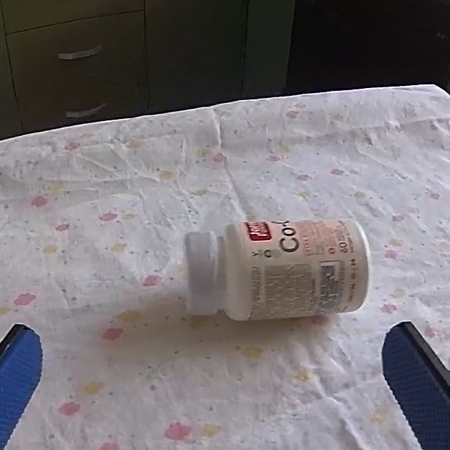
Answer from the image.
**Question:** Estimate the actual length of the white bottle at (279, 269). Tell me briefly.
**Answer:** Roughly 8.1 cm.

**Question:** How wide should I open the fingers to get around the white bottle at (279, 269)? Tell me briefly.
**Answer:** 4.3 cm, roughly.

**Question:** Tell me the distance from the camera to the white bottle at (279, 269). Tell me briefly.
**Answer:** Around 18.1 cm.

